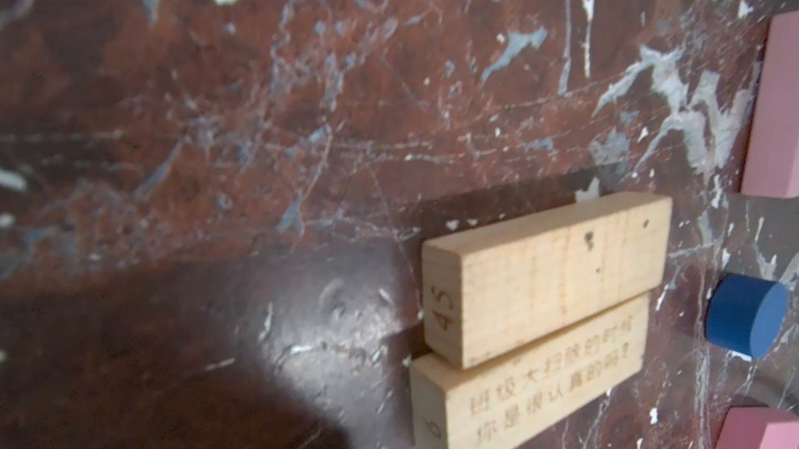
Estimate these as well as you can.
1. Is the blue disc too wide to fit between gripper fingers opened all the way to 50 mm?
No.
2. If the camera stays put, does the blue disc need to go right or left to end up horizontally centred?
left
